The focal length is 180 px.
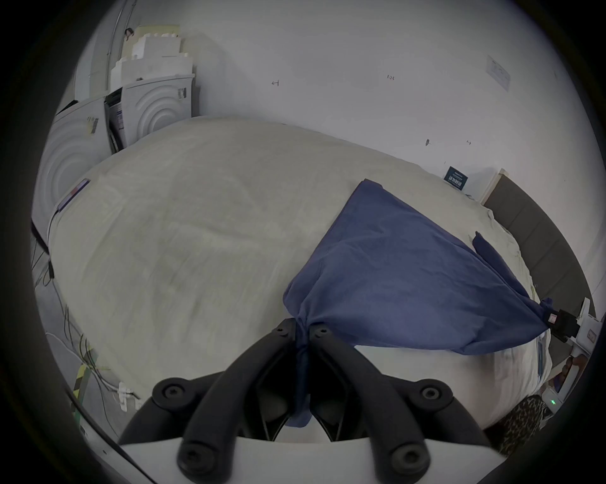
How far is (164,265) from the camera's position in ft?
0.630

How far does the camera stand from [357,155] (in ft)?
2.128

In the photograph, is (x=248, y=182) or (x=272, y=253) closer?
(x=272, y=253)

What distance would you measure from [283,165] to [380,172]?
1.150ft

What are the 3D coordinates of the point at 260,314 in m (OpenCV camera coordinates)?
(-0.048, 0.080, 0.184)

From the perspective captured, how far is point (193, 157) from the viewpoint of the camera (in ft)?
1.333

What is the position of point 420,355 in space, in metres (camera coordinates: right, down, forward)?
(0.155, 0.150, 0.173)

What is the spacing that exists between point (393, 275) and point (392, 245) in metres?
0.061

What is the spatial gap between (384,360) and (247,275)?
19.7 cm

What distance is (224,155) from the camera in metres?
0.431

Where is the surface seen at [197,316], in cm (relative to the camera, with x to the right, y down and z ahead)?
(-11.7, 8.2, 16.4)

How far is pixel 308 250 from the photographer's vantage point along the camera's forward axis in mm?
258

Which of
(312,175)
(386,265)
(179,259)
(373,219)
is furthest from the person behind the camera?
(312,175)

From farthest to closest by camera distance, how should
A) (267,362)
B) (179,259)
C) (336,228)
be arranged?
(336,228) → (179,259) → (267,362)

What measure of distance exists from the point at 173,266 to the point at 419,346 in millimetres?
345

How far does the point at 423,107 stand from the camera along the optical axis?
0.670m

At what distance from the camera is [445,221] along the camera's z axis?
17.17 inches

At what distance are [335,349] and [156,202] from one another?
1.243 feet

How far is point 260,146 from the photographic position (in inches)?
20.13

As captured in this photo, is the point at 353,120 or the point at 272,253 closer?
the point at 272,253

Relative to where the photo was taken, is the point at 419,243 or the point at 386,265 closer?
the point at 386,265

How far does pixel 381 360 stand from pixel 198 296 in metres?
0.226

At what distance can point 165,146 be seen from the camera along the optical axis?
1.493 feet
